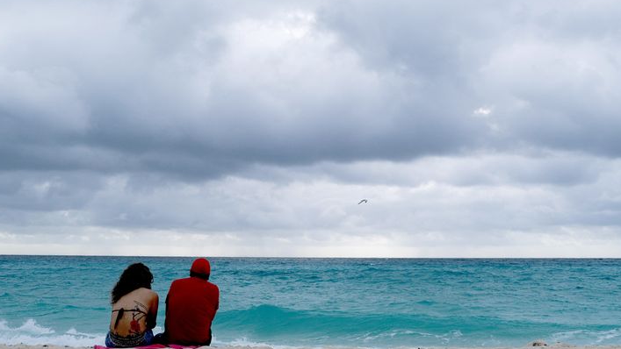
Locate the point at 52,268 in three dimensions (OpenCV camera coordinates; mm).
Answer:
(-22022, 8071, 44958)

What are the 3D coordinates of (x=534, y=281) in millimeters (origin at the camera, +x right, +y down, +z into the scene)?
(12920, 6224, 30862)

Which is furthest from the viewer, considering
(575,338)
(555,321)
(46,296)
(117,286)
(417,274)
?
(417,274)

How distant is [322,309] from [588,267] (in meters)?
42.9

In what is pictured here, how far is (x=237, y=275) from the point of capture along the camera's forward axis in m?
38.7

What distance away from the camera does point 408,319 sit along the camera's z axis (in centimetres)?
1665

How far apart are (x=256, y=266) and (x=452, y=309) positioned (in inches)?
1733

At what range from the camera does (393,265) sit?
2314 inches

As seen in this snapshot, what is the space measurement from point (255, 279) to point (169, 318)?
27457 millimetres

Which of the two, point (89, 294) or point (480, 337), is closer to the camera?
point (480, 337)

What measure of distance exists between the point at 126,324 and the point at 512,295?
2004 cm

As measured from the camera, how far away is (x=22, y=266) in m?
53.6

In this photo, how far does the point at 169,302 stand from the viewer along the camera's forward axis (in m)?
7.27

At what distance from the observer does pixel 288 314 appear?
17.9 meters

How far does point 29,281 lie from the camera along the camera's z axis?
29.9 metres

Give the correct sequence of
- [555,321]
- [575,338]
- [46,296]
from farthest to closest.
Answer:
[46,296] → [555,321] → [575,338]

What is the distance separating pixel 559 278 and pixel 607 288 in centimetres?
686

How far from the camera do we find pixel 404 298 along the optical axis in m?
21.7

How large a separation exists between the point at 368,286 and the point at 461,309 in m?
9.07

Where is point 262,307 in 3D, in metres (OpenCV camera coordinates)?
(-1.71, 4.72, 18.78)

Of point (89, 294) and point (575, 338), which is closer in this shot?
point (575, 338)

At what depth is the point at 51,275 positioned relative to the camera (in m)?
34.3

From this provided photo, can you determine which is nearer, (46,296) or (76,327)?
(76,327)
